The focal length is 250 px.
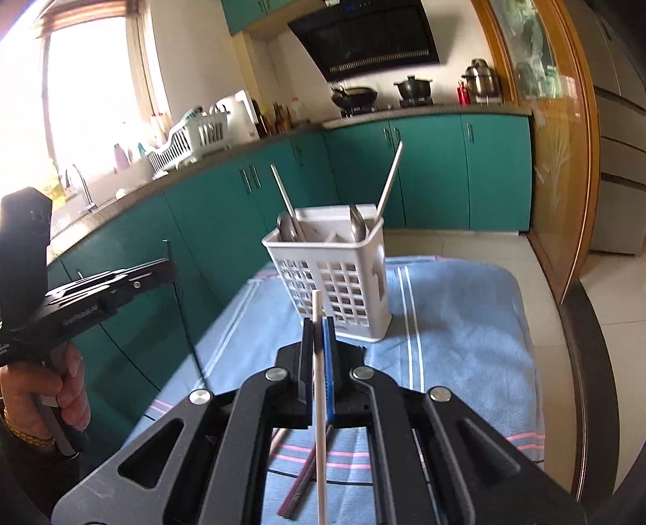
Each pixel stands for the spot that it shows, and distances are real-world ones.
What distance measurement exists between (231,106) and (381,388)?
1165 millimetres

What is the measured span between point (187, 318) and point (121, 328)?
23.2 cm

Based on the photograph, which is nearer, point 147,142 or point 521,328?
point 521,328

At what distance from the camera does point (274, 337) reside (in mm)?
389

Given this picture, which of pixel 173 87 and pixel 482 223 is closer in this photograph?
pixel 173 87

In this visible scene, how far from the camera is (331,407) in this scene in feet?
0.227

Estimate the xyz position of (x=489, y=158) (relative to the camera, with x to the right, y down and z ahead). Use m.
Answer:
(0.943, -0.577, 1.050)

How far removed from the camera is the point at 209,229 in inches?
30.52

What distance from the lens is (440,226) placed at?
4.690ft

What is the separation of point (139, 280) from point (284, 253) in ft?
0.598

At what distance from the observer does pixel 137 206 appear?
21.14 inches

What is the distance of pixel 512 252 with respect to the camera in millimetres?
1105

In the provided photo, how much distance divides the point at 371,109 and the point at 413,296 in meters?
1.438

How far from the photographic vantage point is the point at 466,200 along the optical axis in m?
1.254

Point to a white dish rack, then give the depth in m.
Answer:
(190, 137), 0.742 m

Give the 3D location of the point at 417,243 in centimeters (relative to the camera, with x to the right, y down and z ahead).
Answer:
(60.1, -11.6, 143.5)

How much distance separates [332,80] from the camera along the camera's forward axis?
1556 mm

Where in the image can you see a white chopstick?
(320,404)

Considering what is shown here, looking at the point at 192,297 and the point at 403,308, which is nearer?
the point at 403,308
